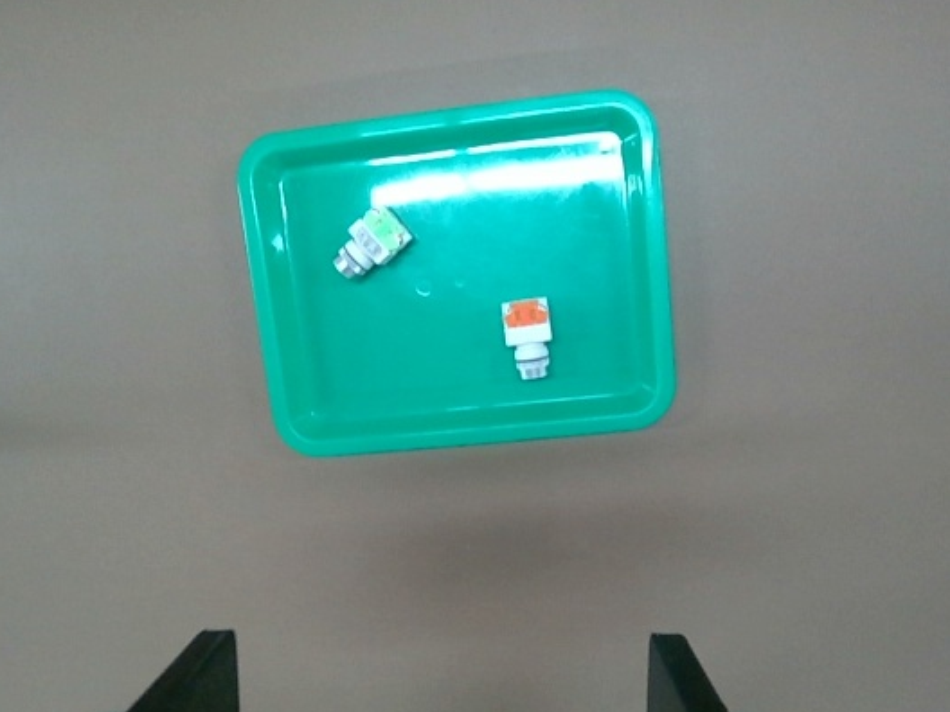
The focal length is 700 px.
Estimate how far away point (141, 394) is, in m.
0.616
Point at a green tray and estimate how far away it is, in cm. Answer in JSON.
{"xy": [526, 198], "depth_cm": 56.6}
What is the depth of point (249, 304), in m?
0.597
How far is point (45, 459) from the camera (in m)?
0.633
